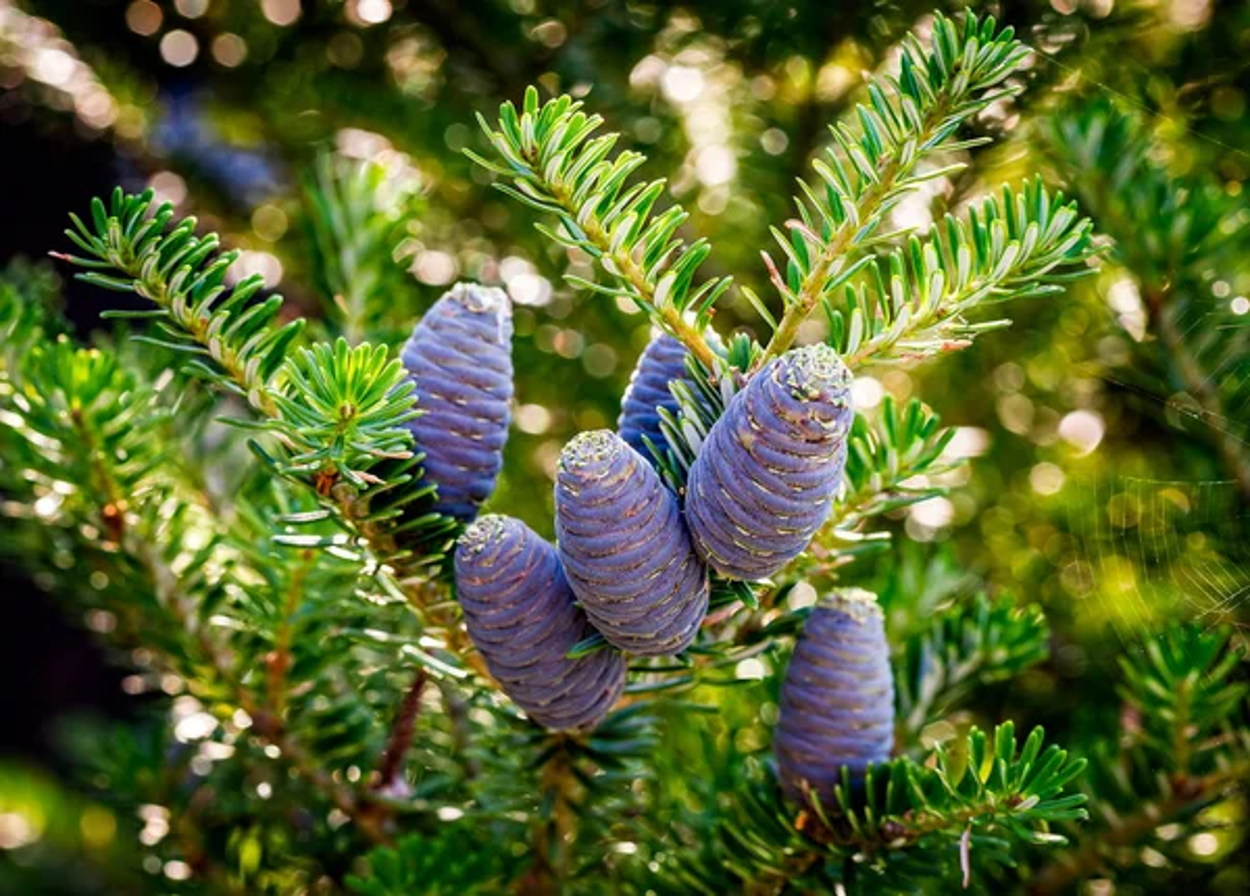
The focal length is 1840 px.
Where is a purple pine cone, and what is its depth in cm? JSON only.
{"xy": [463, 394], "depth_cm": 44.0}
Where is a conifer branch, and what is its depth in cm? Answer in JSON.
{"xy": [278, 382], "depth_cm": 43.1}
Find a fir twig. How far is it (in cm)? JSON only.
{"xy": [888, 159], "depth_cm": 40.1}
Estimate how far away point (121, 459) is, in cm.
52.4
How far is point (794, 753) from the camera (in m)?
0.470
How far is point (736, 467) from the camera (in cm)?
38.1
